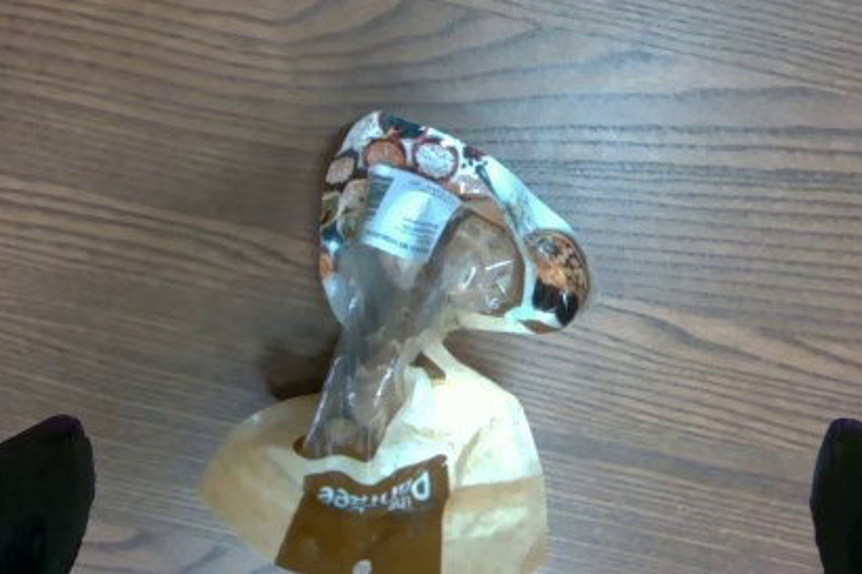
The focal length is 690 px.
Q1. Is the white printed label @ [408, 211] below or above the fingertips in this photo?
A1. above

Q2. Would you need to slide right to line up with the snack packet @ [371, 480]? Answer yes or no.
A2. no

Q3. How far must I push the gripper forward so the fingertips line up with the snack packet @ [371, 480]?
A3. 14.0 centimetres

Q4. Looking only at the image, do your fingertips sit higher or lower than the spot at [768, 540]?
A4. higher

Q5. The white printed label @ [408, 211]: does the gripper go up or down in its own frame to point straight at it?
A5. down

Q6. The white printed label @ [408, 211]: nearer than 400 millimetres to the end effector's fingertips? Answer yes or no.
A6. yes

